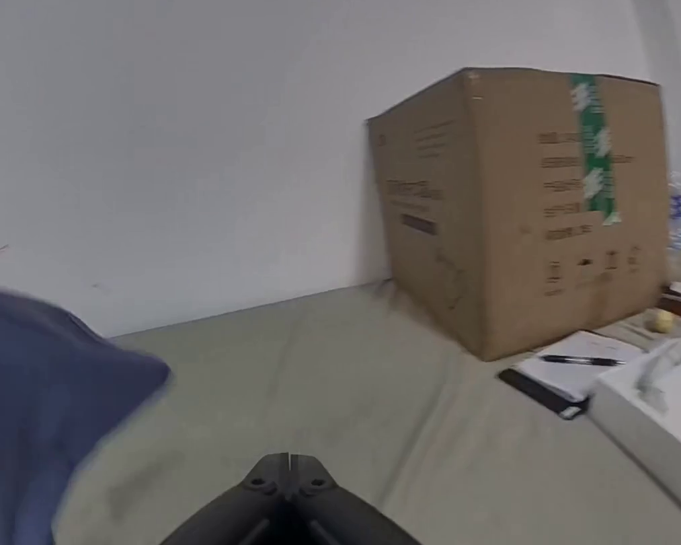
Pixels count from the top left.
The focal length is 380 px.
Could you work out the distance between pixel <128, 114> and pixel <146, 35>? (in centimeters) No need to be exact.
26

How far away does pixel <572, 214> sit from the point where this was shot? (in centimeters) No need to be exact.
61

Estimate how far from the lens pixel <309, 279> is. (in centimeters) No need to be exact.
118

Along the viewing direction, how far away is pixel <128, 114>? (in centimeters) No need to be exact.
96

